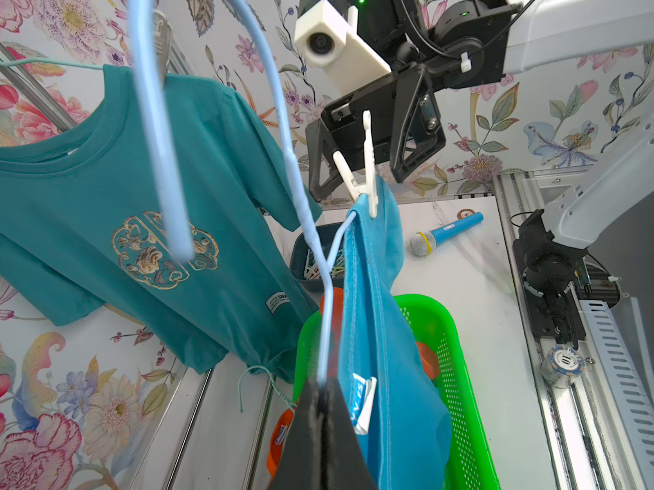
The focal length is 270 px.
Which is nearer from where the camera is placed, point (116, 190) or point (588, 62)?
point (116, 190)

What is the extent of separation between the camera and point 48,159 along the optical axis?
12.33 inches

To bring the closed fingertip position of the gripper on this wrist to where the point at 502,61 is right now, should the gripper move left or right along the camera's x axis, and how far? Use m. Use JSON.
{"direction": "right", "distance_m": 0.165}

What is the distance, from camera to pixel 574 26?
0.233 metres

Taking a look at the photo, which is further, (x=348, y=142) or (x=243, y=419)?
(x=243, y=419)

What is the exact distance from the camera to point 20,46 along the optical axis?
43.9 centimetres

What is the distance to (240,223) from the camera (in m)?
0.394

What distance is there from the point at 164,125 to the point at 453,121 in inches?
28.81

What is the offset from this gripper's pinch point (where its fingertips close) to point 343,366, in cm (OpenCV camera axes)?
(0.8, -0.1, 1.8)

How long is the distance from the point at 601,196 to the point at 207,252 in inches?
21.56

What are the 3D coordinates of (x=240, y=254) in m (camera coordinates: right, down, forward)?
(-0.140, 0.014, 0.440)

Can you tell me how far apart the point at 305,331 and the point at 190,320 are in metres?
0.211

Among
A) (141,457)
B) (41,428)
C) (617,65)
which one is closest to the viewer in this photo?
(41,428)

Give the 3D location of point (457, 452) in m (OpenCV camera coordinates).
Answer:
(0.178, 0.266, 0.384)

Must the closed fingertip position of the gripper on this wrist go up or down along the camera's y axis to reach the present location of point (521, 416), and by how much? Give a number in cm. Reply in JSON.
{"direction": "down", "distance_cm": 19.2}

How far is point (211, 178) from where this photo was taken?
0.348 metres

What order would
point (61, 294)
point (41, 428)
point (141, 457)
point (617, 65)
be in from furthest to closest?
point (141, 457)
point (617, 65)
point (41, 428)
point (61, 294)

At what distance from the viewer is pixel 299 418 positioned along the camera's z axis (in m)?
0.076

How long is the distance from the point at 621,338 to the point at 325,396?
59.2 centimetres

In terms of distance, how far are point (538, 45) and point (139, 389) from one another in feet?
2.759

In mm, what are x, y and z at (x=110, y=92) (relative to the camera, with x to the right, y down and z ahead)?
(-224, -147, 277)

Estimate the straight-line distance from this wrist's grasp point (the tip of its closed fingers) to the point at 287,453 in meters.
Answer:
0.033

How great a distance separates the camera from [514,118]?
2.023 feet

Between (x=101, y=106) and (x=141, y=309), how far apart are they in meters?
0.321

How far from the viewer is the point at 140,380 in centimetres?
61.0

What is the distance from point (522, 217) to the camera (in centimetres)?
62.4

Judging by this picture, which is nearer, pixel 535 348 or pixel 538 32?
pixel 538 32
